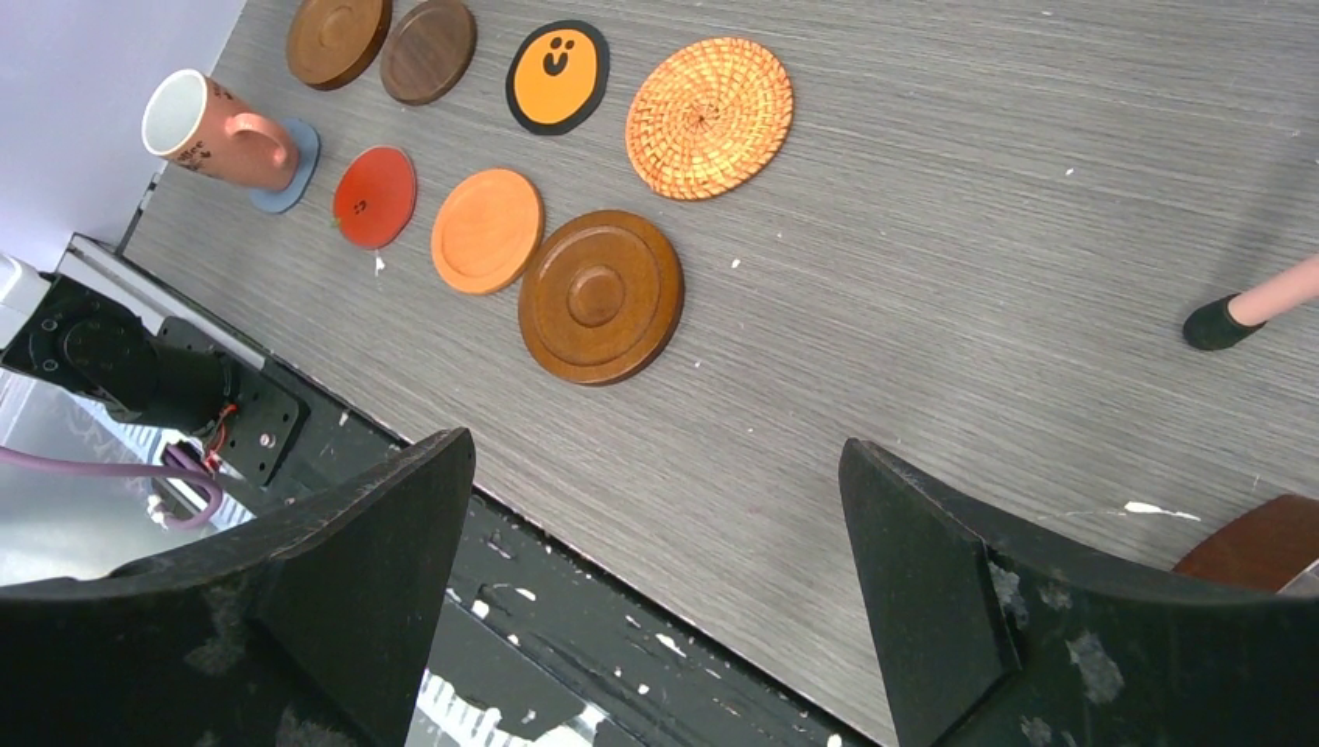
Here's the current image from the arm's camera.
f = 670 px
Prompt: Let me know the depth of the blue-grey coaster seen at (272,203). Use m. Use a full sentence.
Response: The estimated depth of the blue-grey coaster seen at (272,203) from the camera is 0.558 m.

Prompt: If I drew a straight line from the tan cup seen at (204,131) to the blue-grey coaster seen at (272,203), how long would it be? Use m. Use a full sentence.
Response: The distance separating the tan cup seen at (204,131) and the blue-grey coaster seen at (272,203) is roughly 0.088 m.

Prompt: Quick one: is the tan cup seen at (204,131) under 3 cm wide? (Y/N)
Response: N

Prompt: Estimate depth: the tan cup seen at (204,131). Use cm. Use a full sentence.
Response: The distance between the lens and the tan cup seen at (204,131) is 47.5 cm.

